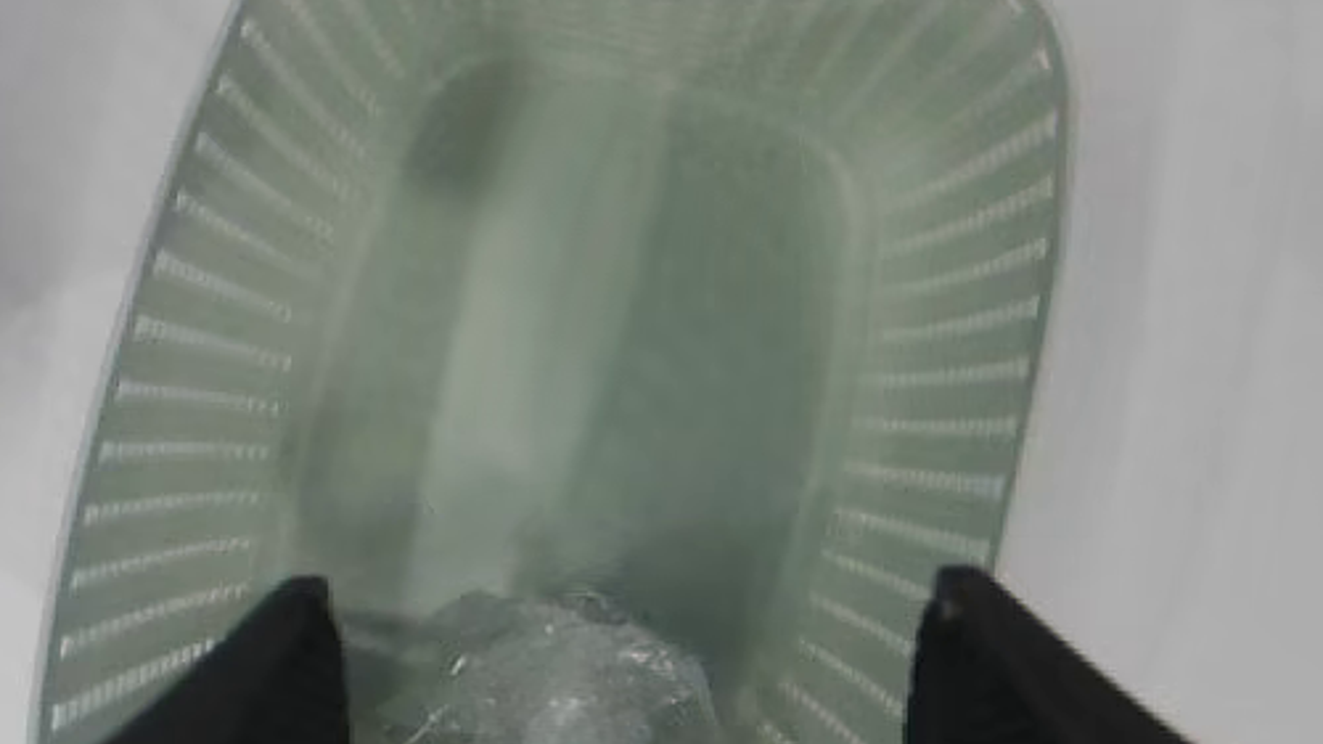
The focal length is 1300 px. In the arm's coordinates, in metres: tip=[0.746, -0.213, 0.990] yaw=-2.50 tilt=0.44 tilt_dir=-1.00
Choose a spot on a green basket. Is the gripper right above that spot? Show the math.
Green basket: pixel (609, 221)
Where the gripper would land: (580, 450)
Error right in the image ≈ 0.007 m
Error up in the image ≈ 0.056 m
Image right, in the arm's axes = (cos(yaw), sin(yaw)) = (cos(-2.50), sin(-2.50)) = (-0.801, -0.598)
Image up, in the arm's axes = (-sin(yaw), cos(yaw)) = (0.598, -0.801)
Move = error right * image right + error up * image up = 0.007 * (-0.801, -0.598) + 0.056 * (0.598, -0.801) = (0.028, -0.049) m
New position = tip + move = (0.746, -0.213) + (0.028, -0.049) = (0.774, -0.262) m
Distance to move = sqrt(0.028^2 + (-0.049)^2) = 0.056 m
Lined up (within 0.02 m)? 0.056 >= 0.02, so no
